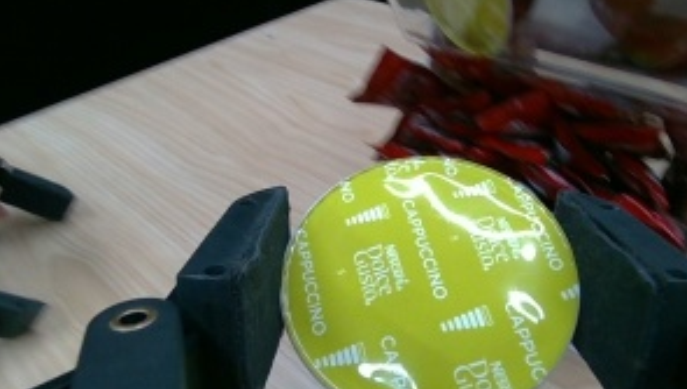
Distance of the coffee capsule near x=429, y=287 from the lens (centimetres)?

8.1

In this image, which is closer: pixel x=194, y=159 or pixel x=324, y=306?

pixel x=324, y=306

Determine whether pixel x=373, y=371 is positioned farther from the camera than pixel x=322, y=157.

no

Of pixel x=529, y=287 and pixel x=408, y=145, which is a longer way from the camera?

pixel x=408, y=145

